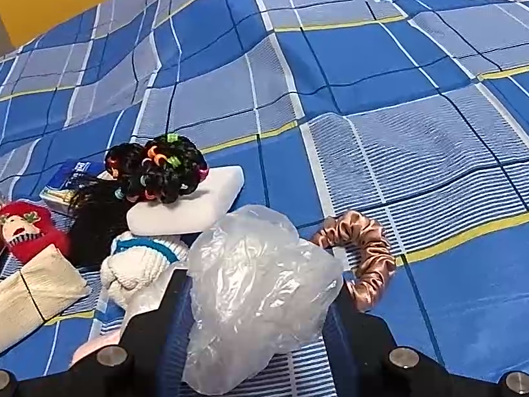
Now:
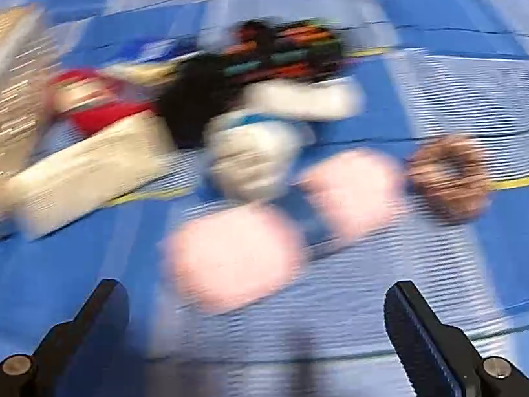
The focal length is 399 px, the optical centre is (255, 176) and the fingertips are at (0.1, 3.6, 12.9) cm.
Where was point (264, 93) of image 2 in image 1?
[131, 219]
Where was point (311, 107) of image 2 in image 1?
[178, 223]
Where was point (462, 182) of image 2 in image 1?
[359, 269]
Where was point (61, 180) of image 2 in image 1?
out of view
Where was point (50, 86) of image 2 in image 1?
out of view
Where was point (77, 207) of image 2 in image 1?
[23, 328]
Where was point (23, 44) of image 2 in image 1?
out of view
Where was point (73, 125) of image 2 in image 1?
[13, 255]
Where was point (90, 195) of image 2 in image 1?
[30, 317]
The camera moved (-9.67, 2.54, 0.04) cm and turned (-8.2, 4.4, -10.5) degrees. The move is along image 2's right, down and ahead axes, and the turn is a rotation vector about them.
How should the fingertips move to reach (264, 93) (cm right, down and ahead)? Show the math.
Same point in image 1: (131, 219)
Lens distortion: small
Corrected for the turn = (131, 219) rotated by (8.2, -4.4, 10.5) degrees = (96, 136)
Disparity in x = 96 - 264 = -168 px
Pixels from centre = 96 - 255 = -159 px
Depth = (focal length × move right - pixels from centre × move ahead) / disparity = (399 × (-9.67) - (-159) × 0.04) / (-168) = (-3858.33 - (-6.36)) / (-168) = -3851.97 / (-168) = 22.9 cm
Right of the camera = (x - centre x) × depth / focal length = (264 - 255) × 22.9 / 399 = 0.5 cm
Down from the camera = (y - centre y) × depth / focal length = (93 - 176) × 22.9 / 399 = -4.8 cm
Offset = (right, down, depth) - fingertips = (0.5, -4.8, 22.9) - (0.1, 3.6, 12.9) = (0.4, -8.4, 10.0) cm
Is that point where the fingertips would close? no
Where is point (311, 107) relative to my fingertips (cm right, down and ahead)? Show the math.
Same point in image 1: (178, 223)
Lens distortion: small
Corrected for the turn = (178, 223) rotated by (8.2, -4.4, 10.5) degrees = (144, 148)
Disparity in x = 144 - 311 = -167 px
Pixels from centre = 144 - 255 = -111 px
Depth = (focal length × move right - pixels from centre × move ahead) / disparity = (399 × (-9.67) - (-111) × 0.04) / (-167) = (-3858.33 - (-4.44)) / (-167) = -3853.89 / (-167) = 23.1 cm
Right of the camera = (x - centre x) × depth / focal length = (311 - 255) × 23.1 / 399 = 3.2 cm
Down from the camera = (y - centre y) × depth / focal length = (107 - 176) × 23.1 / 399 = -4.0 cm
Offset = (right, down, depth) - fingertips = (3.2, -4.0, 23.1) - (0.1, 3.6, 12.9) = (3.1, -7.6, 10.2) cm
Is that point where the fingertips would close? no
